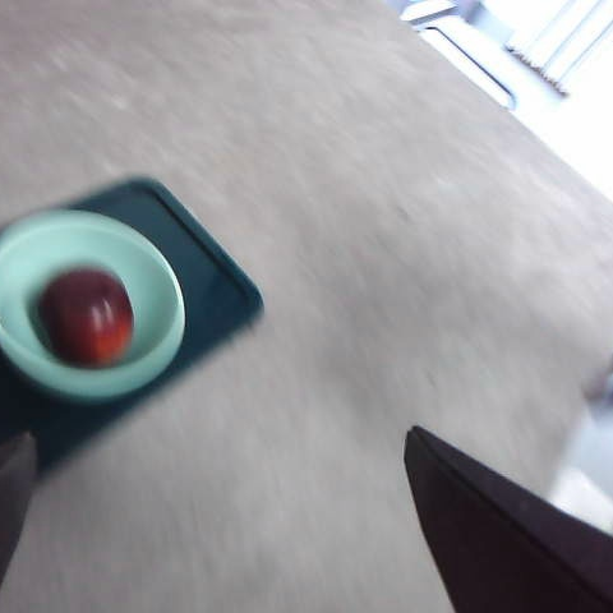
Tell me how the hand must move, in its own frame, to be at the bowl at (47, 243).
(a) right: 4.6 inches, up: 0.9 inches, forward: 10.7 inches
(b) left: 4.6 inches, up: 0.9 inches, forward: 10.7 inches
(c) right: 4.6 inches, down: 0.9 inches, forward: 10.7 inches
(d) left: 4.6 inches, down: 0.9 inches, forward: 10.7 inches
d
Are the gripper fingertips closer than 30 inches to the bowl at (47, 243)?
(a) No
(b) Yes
b
